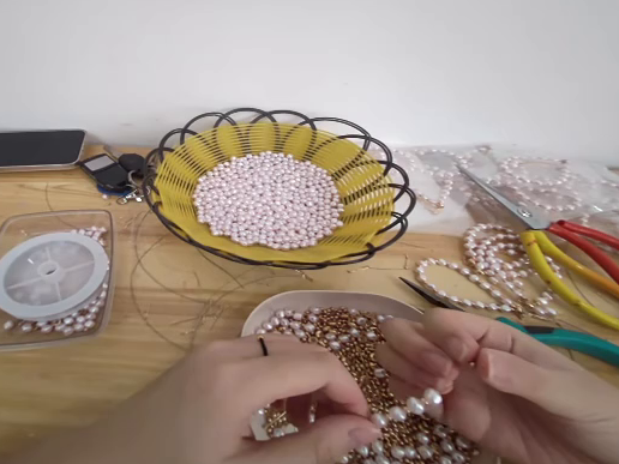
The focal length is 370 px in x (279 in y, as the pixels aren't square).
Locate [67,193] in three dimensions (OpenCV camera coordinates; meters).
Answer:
(-0.227, -0.042, 0.314)

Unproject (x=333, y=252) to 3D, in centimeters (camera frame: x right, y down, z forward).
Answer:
(1.4, 1.6, 28.4)

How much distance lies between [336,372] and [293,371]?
0.021m

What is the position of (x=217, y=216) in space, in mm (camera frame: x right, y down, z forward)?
(-75, -16, 310)

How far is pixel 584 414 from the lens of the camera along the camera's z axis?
218mm

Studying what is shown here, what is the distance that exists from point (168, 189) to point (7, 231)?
13.6cm

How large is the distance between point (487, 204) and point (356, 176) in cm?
12.7

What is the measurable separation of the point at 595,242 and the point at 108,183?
0.429 m

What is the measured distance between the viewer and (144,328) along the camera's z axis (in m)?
0.268

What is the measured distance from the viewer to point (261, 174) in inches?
13.87

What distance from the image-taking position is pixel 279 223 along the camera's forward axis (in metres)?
0.321

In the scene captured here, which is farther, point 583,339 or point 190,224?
point 583,339

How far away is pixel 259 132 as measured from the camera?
0.358 meters

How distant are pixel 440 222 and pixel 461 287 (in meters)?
0.079

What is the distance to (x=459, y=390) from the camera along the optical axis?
0.250 metres

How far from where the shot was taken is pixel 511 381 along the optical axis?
7.90 inches

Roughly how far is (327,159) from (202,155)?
122mm

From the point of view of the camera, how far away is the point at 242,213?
31.7 cm

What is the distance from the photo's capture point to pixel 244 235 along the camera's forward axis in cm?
30.5
